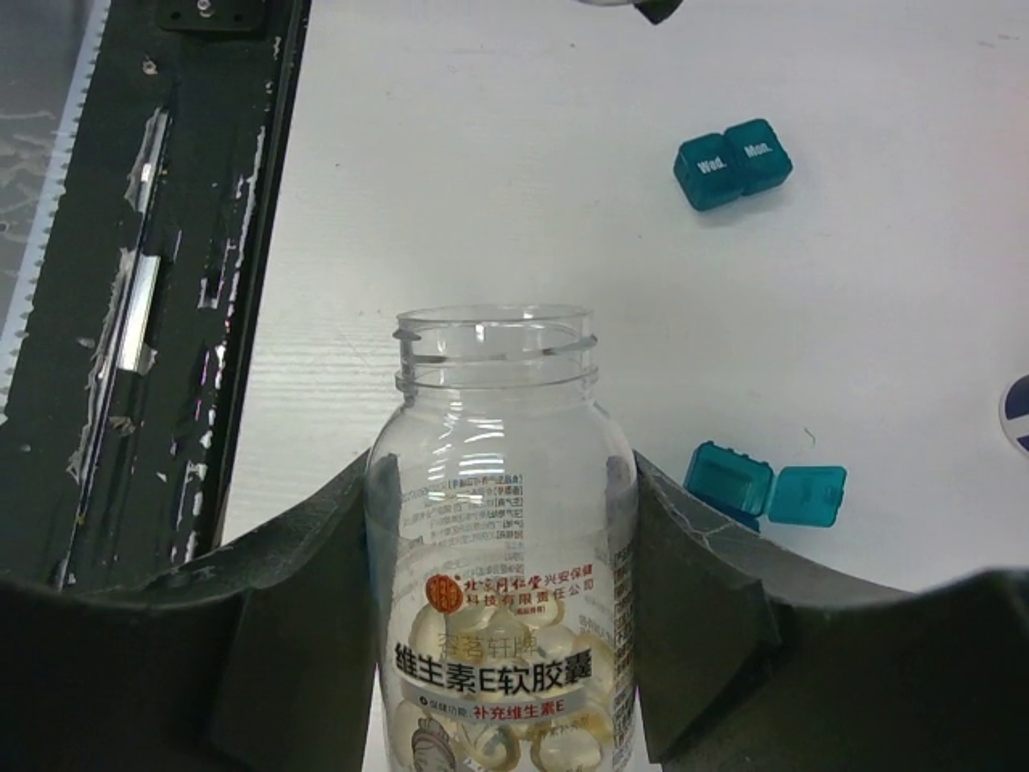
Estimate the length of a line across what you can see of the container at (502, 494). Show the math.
True size ≈ 4.6 cm
Edges: (368, 538), (632, 538)
Size in pixels = 632 - 368 = 264 px
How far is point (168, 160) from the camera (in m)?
0.376
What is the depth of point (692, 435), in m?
0.333
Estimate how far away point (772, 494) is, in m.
0.303
